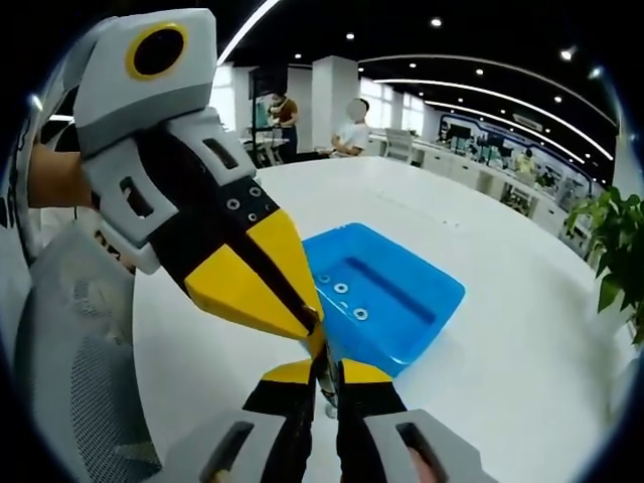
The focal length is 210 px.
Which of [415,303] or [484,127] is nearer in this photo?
[415,303]

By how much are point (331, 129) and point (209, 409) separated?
3.573 metres

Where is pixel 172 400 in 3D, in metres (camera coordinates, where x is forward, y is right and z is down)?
(0.122, -0.143, 0.137)

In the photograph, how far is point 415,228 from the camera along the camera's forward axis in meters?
0.398

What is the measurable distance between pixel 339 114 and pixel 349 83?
0.659m

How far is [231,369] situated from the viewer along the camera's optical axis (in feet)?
0.538

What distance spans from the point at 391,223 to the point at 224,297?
0.391 metres

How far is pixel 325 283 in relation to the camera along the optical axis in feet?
0.847

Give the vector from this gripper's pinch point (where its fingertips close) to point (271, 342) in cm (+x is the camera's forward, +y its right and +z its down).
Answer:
(6.9, -5.8, 2.6)

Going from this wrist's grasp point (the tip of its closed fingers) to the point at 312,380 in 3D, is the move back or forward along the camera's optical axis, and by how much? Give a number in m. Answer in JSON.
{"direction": "back", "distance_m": 0.047}

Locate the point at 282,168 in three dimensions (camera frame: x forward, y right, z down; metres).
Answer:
(0.770, -0.169, -0.335)

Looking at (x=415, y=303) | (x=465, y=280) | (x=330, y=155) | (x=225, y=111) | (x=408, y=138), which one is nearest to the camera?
(x=415, y=303)

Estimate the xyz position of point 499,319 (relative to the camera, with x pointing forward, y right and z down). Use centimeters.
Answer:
(20.9, 24.0, 9.0)

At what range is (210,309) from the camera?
0.213ft

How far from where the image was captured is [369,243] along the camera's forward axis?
27.5cm

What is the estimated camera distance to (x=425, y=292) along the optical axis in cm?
22.3

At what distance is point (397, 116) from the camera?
419.1 centimetres

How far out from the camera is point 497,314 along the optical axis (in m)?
0.217

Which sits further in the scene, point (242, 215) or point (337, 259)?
point (337, 259)

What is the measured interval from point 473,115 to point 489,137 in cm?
117.7

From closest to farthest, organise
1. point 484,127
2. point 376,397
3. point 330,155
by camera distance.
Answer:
1. point 376,397
2. point 330,155
3. point 484,127

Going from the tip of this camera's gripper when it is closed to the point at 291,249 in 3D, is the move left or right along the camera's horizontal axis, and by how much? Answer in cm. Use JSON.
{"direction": "left", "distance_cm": 1.8}

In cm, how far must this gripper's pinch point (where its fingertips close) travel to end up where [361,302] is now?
11.9

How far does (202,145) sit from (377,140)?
2884 millimetres

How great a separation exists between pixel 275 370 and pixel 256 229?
0.063 metres

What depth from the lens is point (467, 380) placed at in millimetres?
151

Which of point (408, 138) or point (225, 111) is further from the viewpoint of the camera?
point (225, 111)
